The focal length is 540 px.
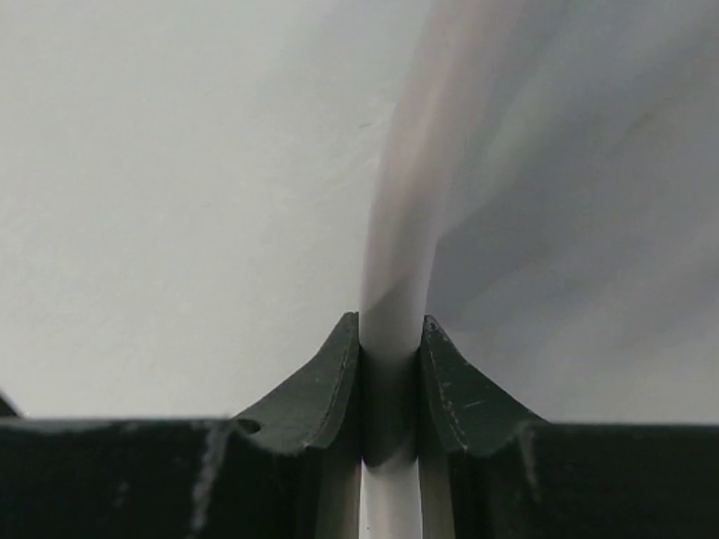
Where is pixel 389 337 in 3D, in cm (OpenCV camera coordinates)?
(0.7, 1.5, 11.8)

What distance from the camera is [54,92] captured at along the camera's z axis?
0.166 meters

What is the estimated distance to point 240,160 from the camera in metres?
0.157

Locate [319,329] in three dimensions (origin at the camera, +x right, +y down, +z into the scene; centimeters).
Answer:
(-1.2, 1.8, 16.6)

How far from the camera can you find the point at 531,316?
0.148 m

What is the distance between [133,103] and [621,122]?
0.441 ft

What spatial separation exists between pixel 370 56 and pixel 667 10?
2.82 inches

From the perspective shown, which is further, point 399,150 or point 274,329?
point 274,329

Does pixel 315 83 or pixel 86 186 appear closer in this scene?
pixel 315 83

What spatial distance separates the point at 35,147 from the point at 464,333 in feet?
0.471

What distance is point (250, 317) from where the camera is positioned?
0.171 m

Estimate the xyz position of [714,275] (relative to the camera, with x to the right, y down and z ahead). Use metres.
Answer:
(0.092, 0.001, 0.133)

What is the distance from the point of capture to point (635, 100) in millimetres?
127

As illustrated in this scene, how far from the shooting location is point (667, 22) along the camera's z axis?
0.394 ft

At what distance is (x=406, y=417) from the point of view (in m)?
0.116

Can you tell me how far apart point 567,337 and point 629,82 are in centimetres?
6.8

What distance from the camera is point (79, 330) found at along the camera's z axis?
7.49 inches

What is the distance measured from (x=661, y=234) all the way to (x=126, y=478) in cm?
13.7

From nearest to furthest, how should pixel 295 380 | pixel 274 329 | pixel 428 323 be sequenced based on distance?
pixel 295 380, pixel 428 323, pixel 274 329

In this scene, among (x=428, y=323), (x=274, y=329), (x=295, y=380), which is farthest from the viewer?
(x=274, y=329)

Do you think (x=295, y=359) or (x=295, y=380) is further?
(x=295, y=359)

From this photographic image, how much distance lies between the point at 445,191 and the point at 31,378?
0.165m

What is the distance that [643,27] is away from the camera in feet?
0.399
